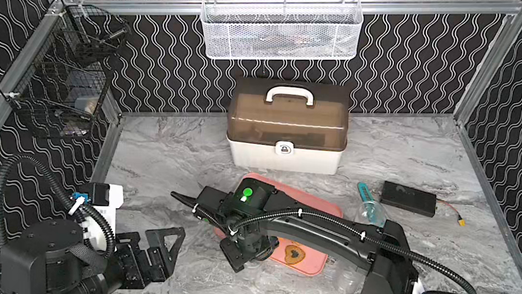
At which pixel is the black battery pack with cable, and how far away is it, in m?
(418, 201), 1.002 m
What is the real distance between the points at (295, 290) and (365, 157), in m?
0.46
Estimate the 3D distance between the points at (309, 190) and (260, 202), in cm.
47.9
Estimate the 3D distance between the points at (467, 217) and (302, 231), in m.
0.66
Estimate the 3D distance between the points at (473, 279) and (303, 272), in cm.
41.5
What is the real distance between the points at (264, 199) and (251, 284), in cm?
38.9
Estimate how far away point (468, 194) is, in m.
1.03
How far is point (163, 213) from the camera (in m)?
0.99
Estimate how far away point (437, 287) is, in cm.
87.1
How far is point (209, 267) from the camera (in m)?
0.90
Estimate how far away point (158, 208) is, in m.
1.00
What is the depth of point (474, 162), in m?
1.17
